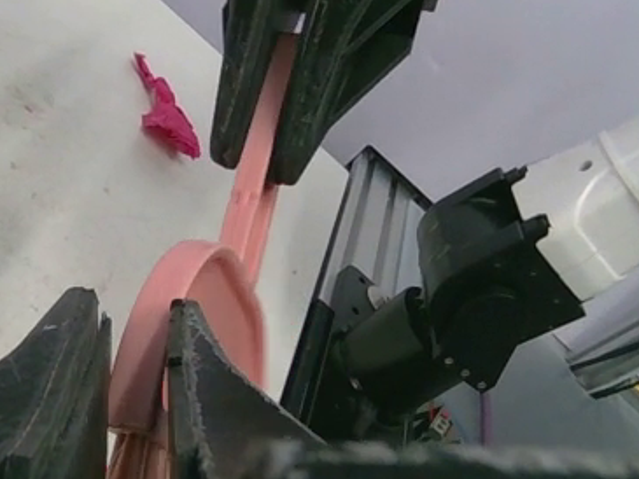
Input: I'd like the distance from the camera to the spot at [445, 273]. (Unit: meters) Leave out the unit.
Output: 0.420
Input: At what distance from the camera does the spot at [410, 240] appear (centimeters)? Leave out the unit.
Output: 69.7
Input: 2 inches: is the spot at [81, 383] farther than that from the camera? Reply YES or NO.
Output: YES
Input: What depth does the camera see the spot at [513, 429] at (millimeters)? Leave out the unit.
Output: 616
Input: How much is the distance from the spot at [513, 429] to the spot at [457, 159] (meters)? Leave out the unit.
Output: 0.251
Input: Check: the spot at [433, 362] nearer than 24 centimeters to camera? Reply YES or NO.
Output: NO
